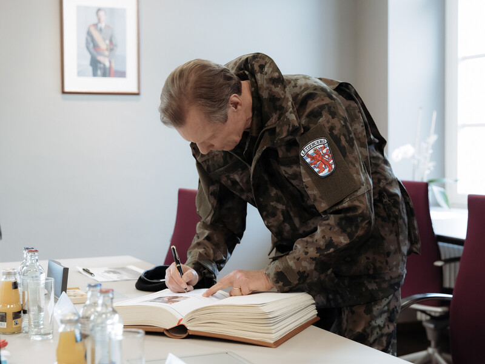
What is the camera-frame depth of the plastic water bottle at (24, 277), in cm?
118.1
